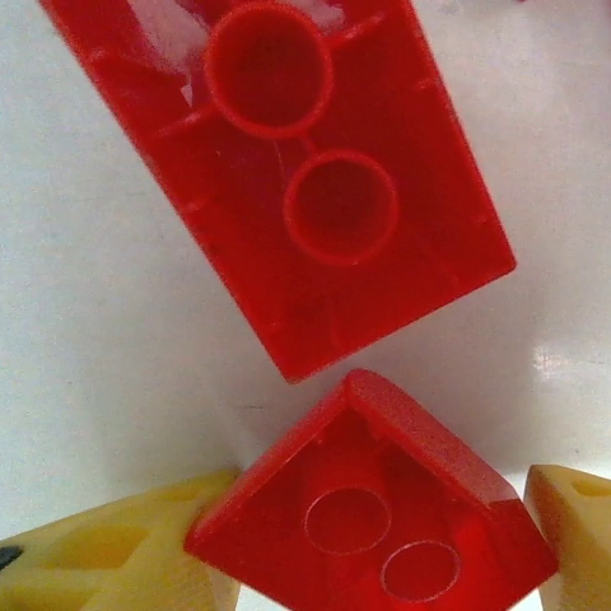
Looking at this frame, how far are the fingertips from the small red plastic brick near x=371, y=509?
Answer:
I'd put it at 2.2 centimeters.
